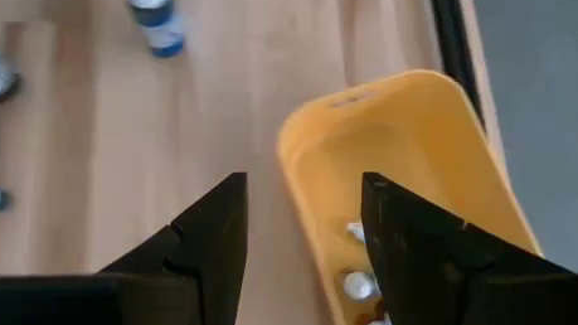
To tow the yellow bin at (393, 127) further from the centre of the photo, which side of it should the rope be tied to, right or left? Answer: right
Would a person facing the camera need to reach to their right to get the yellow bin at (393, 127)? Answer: no
